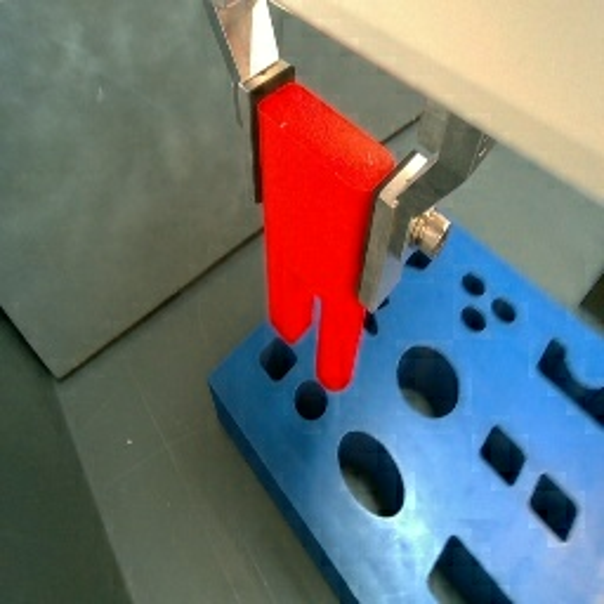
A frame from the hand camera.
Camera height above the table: 27.3 cm
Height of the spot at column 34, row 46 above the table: 14.1 cm
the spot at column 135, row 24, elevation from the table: 13.5 cm
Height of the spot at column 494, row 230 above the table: 0.0 cm
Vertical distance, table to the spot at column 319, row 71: 7.5 cm
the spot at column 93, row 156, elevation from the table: 8.9 cm
